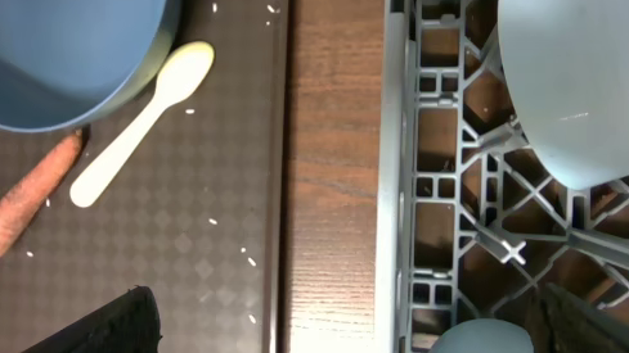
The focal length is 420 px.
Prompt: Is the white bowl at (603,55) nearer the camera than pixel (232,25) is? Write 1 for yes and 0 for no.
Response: 1

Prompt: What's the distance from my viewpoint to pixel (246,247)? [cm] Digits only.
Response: 30.4

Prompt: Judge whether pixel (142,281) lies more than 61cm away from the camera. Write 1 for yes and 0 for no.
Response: 0

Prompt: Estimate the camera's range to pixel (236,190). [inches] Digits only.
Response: 12.1

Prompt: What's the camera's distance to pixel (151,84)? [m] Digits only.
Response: 0.323

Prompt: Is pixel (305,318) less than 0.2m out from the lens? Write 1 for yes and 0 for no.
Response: 0

